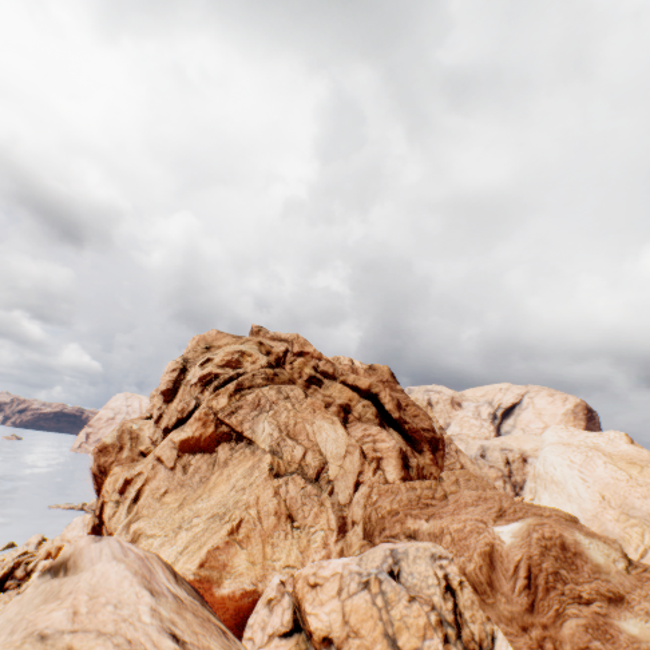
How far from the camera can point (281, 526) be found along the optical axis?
3059 cm

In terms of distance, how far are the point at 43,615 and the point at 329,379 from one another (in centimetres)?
4310

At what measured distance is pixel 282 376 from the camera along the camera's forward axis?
42.5 metres

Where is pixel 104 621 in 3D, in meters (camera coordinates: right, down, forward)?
(-1.64, 2.22, 3.01)

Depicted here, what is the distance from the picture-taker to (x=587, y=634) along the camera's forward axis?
882 inches

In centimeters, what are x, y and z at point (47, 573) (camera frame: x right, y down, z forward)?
(-271, 245, 391)

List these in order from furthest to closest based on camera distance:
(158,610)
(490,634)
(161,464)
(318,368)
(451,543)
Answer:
(318,368)
(161,464)
(451,543)
(490,634)
(158,610)

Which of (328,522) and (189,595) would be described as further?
(328,522)

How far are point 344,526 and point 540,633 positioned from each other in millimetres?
13890

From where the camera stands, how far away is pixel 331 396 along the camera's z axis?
4333 centimetres

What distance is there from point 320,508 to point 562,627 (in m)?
15.9

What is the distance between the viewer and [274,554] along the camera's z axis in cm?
2929

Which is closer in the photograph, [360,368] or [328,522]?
[328,522]

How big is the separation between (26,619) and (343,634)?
81.5ft

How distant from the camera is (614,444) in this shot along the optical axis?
3854cm

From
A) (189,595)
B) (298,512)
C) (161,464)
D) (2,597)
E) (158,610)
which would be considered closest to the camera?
(158,610)

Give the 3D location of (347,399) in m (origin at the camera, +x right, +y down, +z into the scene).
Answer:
(2.00, 8.09, 44.06)

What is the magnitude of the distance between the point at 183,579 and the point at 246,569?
28305 millimetres

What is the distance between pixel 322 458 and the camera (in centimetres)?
3588

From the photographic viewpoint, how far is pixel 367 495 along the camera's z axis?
35.6 meters

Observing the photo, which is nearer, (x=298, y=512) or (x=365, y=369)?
(x=298, y=512)

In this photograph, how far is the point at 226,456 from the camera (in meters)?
35.1

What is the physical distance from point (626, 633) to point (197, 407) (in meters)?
31.2
